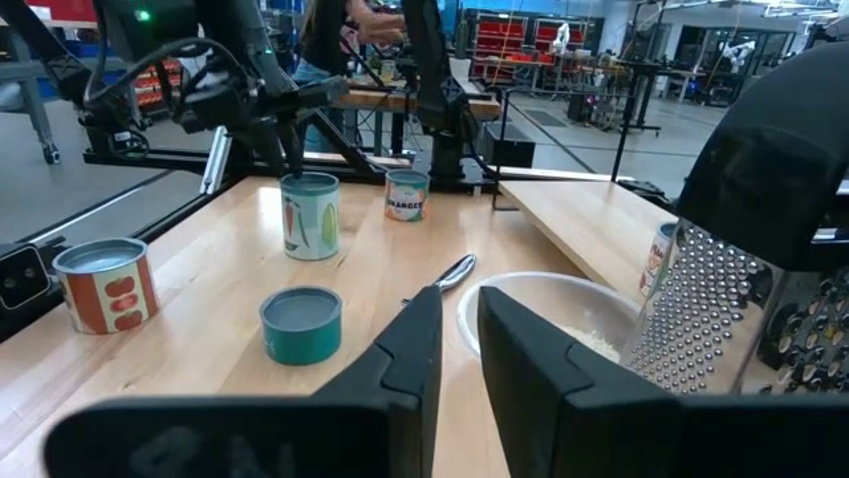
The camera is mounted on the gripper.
Q: Pulled directly away from the camera, would the grater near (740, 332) lead the way ahead of the small orange-lettered can near (101, 267)?
A: No.
Q: After exchanging the positions of the grater and the teal can near (308, 191), would the camera see the teal can near (308, 191) as the nearer of the two?
A: Yes.
Q: To slide the small orange-lettered can near (101, 267) toward the grater, which way do I push it, left or right, from the camera's view?
A: Right.
Q: If air were blown at the small orange-lettered can near (101, 267) from the photo's middle outward, which way would the small orange-lettered can near (101, 267) be pushed, left or right?
A: Left.
Q: Going to the teal can near (308, 191) after the grater, would the gripper head left or right?
A: Left.
Q: If the image were displayed upside down on a monitor, which of the teal can near (308, 191) or the grater would a viewer see further up the screen?
A: The grater.
